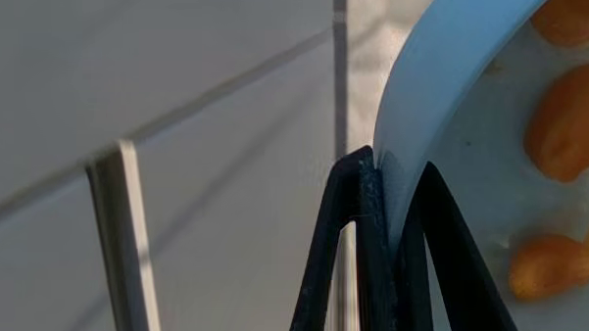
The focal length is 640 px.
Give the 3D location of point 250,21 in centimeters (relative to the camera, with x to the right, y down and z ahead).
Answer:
(-2.9, -9.3, 42.4)

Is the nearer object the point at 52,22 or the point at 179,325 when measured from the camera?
the point at 52,22

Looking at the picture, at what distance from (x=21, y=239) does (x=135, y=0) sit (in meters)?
0.12

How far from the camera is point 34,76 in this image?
0.25 meters

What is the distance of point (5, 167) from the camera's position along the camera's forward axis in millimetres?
241

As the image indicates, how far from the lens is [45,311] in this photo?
27.0cm

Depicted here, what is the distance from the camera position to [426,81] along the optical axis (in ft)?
0.39

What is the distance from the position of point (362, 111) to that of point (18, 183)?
0.49 metres

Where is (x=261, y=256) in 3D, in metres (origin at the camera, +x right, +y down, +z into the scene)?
(-0.027, 0.073, 0.513)

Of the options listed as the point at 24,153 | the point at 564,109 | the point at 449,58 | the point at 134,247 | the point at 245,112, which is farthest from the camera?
the point at 245,112

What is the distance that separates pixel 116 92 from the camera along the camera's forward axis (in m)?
0.30

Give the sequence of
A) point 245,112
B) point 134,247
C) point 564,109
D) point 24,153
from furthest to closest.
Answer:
point 245,112, point 134,247, point 24,153, point 564,109

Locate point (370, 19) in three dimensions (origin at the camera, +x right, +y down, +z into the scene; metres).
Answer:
(0.078, -0.150, 0.666)

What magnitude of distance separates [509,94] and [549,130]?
0.01 meters

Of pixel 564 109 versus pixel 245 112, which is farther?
pixel 245 112

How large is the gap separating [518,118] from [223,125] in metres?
0.26

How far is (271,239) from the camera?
0.53m

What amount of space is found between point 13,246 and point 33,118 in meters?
0.05

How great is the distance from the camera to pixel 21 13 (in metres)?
0.24

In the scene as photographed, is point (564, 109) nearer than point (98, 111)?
Yes

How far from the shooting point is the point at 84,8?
268 millimetres

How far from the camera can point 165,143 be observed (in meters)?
0.35

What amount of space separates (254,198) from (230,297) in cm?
7.5
